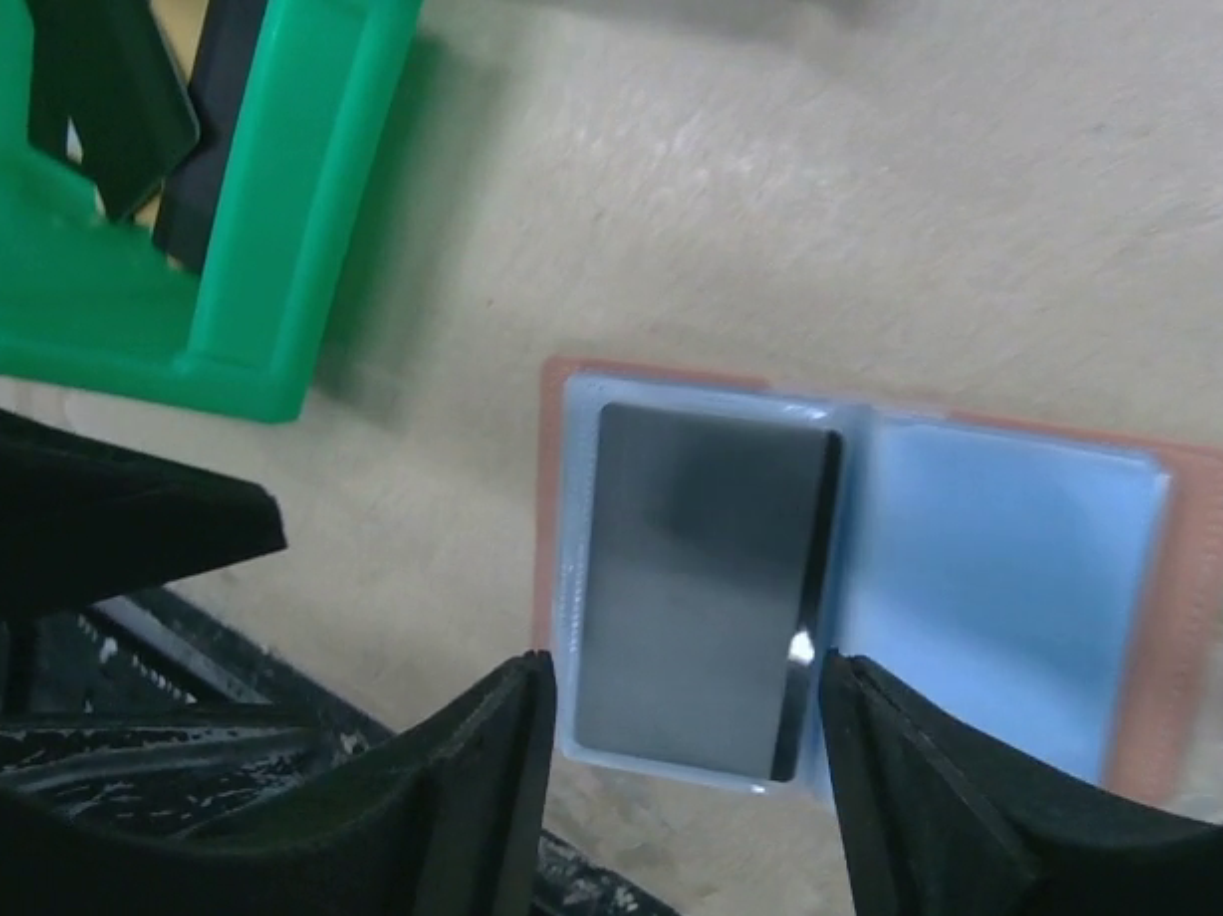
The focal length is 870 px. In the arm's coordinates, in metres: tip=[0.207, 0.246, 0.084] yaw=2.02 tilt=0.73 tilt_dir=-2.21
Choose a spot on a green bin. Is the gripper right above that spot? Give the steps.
Green bin: pixel (44, 287)
Going straight down, the gripper lands at: (781, 570)
Offset right in the picture ≈ -0.188 m
Offset up in the picture ≈ 0.065 m
Picture right, in the arm's axes = (cos(yaw), sin(yaw)) = (cos(2.02), sin(2.02)) = (-0.434, 0.901)
Picture up, in the arm's axes = (-sin(yaw), cos(yaw)) = (-0.901, -0.434)
Move = offset right × picture right + offset up × picture up = -0.188 × (-0.434, 0.901) + 0.065 × (-0.901, -0.434) = (0.023, -0.198) m
Goal = tip + move = (0.207, 0.246) + (0.023, -0.198) = (0.230, 0.048) m
Distance to move = √(0.023² + (-0.198)²) = 0.199 m
Lined up (within 0.02 m)? 0.199 ≥ 0.02, so no
